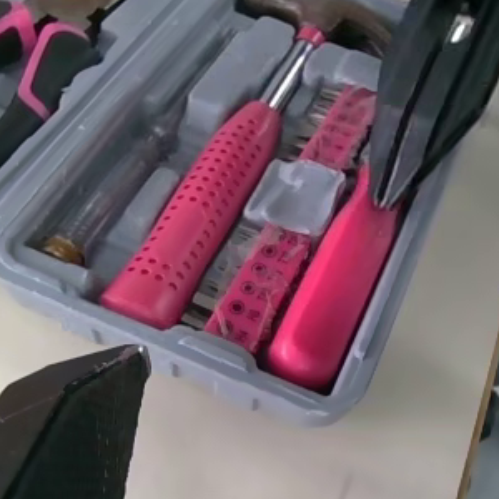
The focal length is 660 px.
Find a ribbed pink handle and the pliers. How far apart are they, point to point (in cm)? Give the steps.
Ribbed pink handle: at (153, 291), depth ≈ 19.2 cm
Pliers: at (50, 27), depth ≈ 24.2 cm
Difference in the image plane ≈ 11.3 cm
Depth difference = 24.2 − 19.2 = 5.0 cm
Distance = √(difference in the image plane² + depth difference²) = √(11.3² + 5.0²) = 12.4 cm
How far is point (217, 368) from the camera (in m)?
0.183
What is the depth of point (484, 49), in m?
0.192
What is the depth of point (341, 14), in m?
0.279
